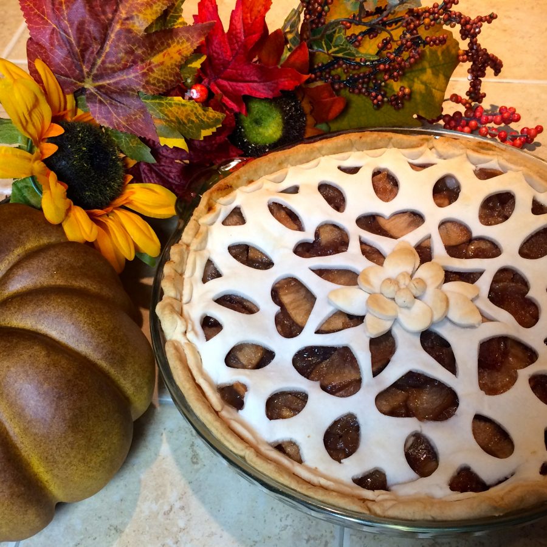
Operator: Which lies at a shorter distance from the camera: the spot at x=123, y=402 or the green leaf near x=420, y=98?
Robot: It looks like the spot at x=123, y=402 is nearer.
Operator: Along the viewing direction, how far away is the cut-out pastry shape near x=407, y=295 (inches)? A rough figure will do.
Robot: The depth is 15 inches.
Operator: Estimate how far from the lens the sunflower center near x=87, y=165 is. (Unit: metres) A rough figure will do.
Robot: Depth: 0.43 metres.
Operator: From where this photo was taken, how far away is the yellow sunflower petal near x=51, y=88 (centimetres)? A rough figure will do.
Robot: It's about 42 centimetres away.
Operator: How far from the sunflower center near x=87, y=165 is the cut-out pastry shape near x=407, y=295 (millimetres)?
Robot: 179 millimetres or so.
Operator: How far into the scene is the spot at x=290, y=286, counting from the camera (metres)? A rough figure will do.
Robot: Maybe 0.41 metres.
